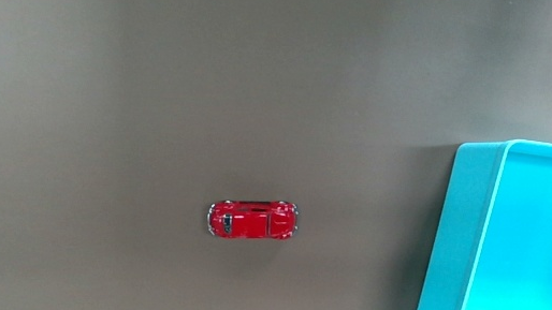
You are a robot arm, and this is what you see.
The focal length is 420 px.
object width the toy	4.5 centimetres.
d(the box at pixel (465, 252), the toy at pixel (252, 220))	25.0 centimetres.
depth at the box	47.9 centimetres.
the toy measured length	11.1 centimetres.
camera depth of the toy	50.4 centimetres.
